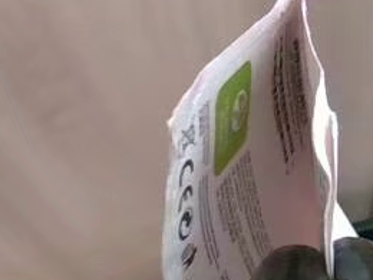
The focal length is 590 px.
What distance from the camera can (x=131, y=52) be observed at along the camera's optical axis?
0.372 meters

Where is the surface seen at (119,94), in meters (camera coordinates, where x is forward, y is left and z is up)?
(0.407, 0.043, 0.029)

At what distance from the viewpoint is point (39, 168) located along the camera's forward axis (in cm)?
47.3

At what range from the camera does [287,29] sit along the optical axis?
0.132m

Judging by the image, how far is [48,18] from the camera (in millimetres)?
340

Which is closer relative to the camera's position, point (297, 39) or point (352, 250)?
point (352, 250)

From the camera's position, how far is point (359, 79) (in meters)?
0.431

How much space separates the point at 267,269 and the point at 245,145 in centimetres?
6.6

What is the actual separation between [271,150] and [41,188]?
39.1 centimetres

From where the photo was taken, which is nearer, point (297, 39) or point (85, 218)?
point (297, 39)

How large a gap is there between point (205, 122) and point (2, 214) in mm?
402

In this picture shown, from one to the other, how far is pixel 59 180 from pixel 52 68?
0.463 feet

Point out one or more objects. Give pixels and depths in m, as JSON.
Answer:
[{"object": "white printed packet", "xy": [245, 151], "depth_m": 0.145}]

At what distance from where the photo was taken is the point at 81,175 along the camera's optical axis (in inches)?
19.31

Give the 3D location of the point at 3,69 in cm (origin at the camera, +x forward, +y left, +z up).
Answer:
(37.1, 10.5, 3.9)

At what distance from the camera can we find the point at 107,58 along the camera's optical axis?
0.374 metres

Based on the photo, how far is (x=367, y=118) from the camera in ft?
1.582
